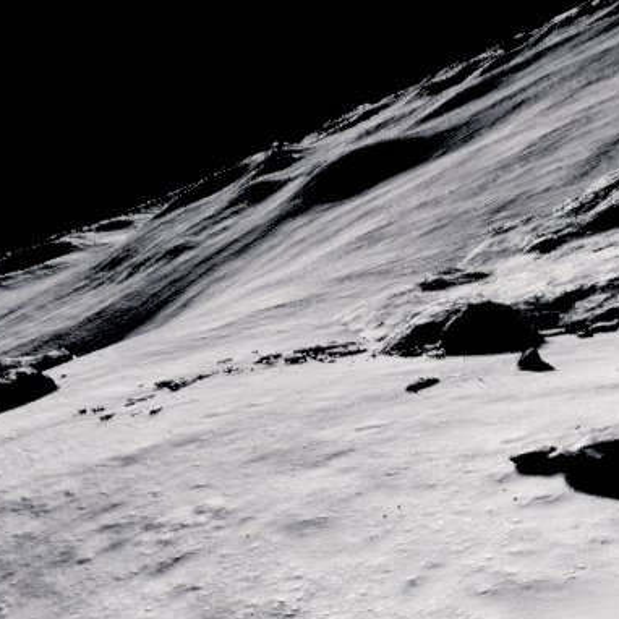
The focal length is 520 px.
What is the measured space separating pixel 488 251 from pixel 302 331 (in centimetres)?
1599

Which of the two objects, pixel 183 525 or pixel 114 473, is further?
pixel 114 473

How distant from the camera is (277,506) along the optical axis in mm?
9842

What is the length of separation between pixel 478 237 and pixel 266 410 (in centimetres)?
4455

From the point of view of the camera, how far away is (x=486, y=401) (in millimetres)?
12445

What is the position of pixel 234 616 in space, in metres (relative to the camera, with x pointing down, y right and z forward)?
(4.51, -1.09, 6.93)

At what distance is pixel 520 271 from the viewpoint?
1393 inches

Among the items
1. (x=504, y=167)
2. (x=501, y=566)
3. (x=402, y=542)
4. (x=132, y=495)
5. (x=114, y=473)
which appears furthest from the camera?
(x=504, y=167)

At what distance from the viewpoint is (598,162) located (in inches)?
2561

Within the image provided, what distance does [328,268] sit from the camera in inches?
2711

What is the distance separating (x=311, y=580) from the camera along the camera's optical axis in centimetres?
726

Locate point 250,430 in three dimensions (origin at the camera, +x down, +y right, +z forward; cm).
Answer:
(374, -184, 1537)

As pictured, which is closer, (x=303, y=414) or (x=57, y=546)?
(x=57, y=546)

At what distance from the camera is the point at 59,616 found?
26.9 feet

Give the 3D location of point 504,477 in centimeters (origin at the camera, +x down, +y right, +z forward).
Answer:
(275, 308, 850)

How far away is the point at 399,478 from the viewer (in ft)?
31.4

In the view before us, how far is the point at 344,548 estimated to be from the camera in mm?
7860

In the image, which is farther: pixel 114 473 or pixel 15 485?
pixel 15 485

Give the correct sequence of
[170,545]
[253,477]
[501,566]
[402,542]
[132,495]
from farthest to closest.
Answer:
[132,495] > [253,477] > [170,545] > [402,542] > [501,566]

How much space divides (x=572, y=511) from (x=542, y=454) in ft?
4.98

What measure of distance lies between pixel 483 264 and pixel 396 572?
37732mm

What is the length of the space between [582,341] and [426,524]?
1315cm

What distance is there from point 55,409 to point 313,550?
86.5 feet
